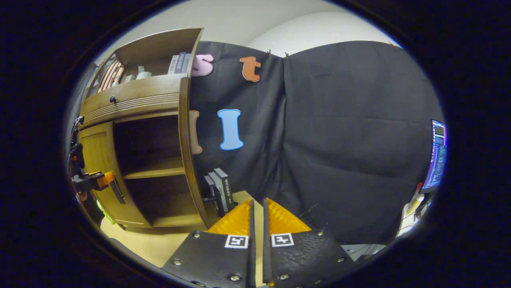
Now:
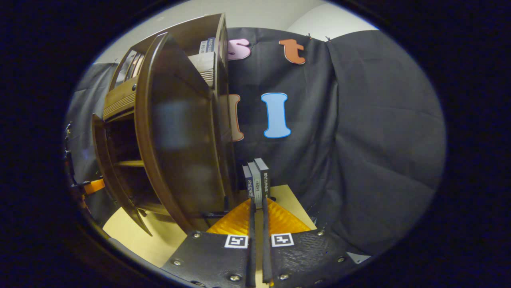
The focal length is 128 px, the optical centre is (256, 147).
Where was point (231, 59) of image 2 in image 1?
[194, 74]
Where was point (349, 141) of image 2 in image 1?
[296, 148]
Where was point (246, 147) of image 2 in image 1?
[205, 159]
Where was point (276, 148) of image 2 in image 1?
[231, 159]
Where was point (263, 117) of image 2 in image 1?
[219, 131]
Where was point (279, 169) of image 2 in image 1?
[235, 177]
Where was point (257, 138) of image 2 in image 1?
[214, 150]
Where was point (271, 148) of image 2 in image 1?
[226, 159]
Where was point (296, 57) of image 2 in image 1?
[252, 74]
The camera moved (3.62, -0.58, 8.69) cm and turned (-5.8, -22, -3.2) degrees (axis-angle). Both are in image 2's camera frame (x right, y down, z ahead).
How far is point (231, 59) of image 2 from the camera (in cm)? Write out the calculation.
Same point in image 1: (194, 74)
Lens distortion: too large to triangulate
Estimated depth ≈ 58.3 cm
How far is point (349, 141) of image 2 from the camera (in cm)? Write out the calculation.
Same point in image 1: (296, 148)
Lens distortion: too large to triangulate
Estimated depth ≈ 59.5 cm
